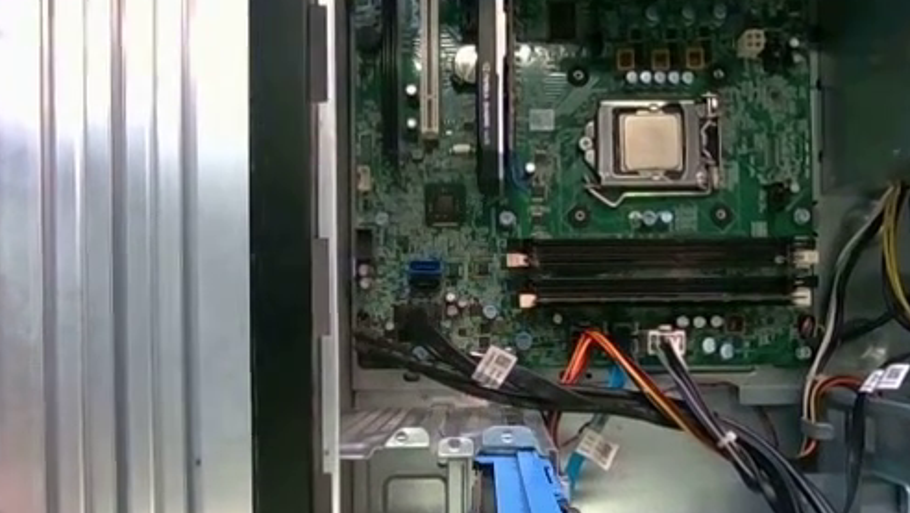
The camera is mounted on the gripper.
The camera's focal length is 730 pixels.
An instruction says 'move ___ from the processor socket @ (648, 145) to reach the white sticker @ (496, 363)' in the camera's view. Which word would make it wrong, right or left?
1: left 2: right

2

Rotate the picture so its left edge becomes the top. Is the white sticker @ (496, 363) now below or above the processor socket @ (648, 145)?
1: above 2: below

1

